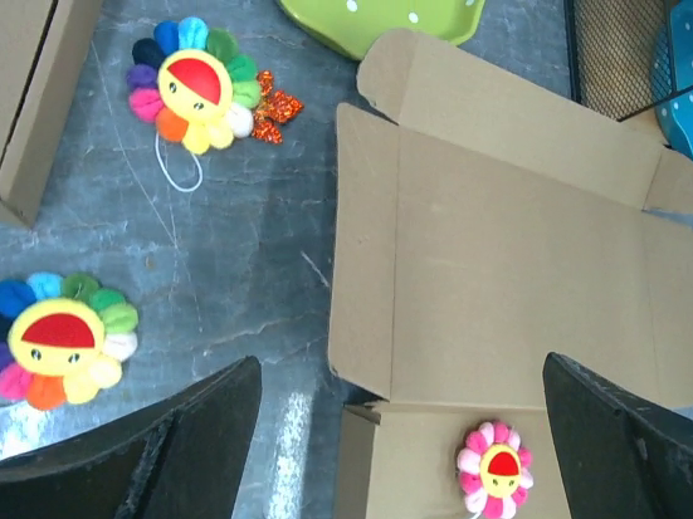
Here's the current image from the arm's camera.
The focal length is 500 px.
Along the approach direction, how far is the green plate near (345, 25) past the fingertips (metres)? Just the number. 0.278
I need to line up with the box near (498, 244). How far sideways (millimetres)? 66 to the right
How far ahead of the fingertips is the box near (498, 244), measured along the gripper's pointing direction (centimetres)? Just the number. 17.2
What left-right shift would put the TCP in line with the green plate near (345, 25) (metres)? 0.040 to the left
